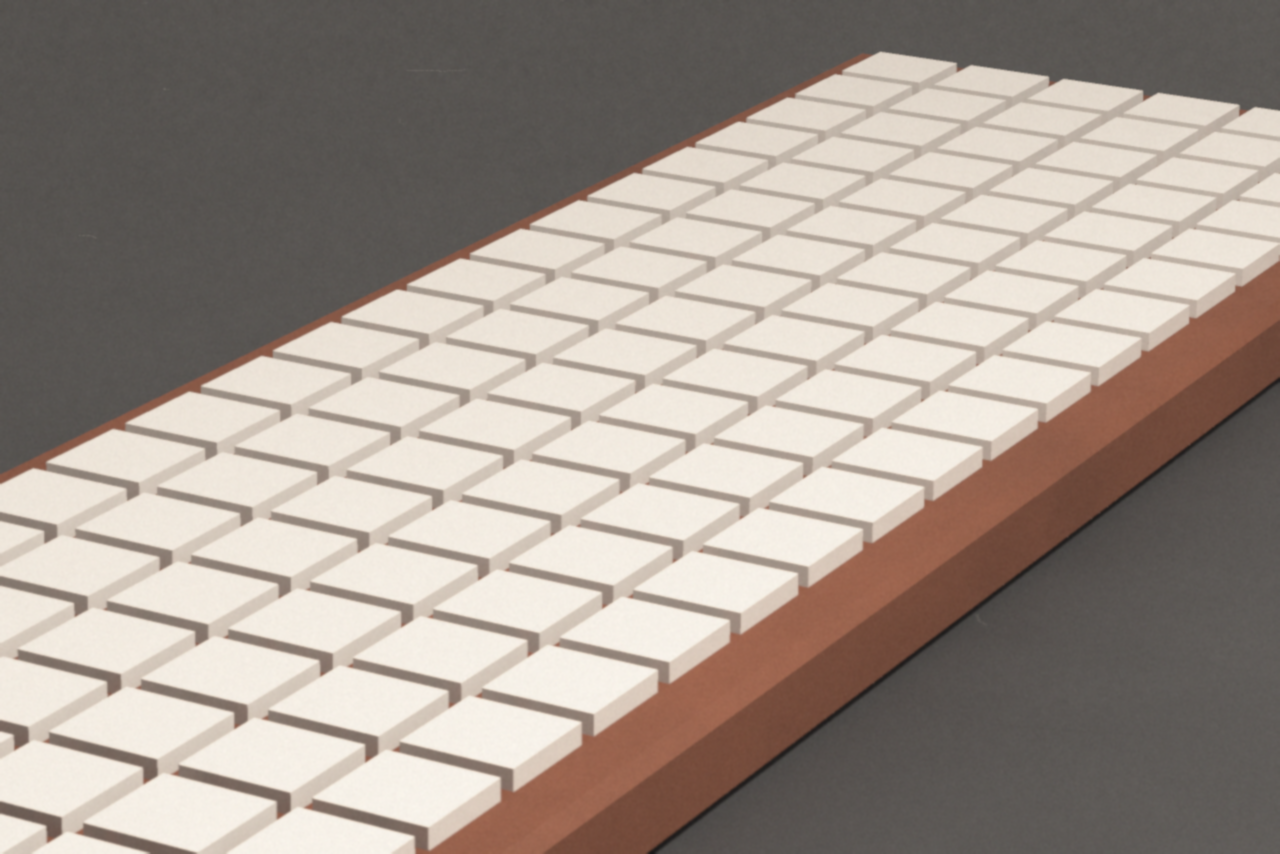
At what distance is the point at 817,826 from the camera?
0.547 meters

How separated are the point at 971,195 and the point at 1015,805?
0.709 feet

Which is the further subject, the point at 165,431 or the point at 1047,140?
the point at 1047,140

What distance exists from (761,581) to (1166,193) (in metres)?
0.194

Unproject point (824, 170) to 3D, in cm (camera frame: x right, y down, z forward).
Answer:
(3.2, -4.4, 76.0)

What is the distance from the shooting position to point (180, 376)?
70.7 cm

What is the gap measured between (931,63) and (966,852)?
1.024ft

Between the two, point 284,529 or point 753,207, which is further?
point 753,207

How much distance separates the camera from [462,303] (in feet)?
2.260

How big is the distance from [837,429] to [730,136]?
0.506ft

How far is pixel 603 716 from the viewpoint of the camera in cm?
54.0

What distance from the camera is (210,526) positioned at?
596 mm

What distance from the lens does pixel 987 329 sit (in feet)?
2.227

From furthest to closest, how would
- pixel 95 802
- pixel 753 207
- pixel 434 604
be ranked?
pixel 753 207, pixel 434 604, pixel 95 802

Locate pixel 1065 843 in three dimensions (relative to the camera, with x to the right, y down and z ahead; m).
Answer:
(0.053, 0.051, 0.543)

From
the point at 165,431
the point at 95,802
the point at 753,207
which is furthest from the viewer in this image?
the point at 753,207

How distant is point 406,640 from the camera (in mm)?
559

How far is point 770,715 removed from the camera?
0.559 metres

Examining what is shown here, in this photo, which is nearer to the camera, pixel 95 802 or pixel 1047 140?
pixel 95 802

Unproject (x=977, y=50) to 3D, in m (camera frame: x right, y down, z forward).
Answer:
(0.069, -0.077, 0.904)

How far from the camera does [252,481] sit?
0.613 metres

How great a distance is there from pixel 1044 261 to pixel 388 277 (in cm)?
11.8
